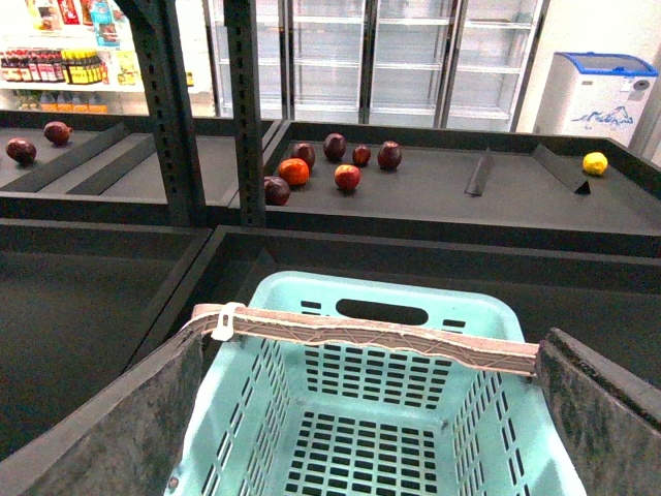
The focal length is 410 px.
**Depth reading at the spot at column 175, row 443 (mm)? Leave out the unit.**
85

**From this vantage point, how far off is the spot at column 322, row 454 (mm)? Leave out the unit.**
496

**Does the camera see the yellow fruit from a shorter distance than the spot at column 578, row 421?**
no

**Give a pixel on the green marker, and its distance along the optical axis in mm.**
can't see any green marker

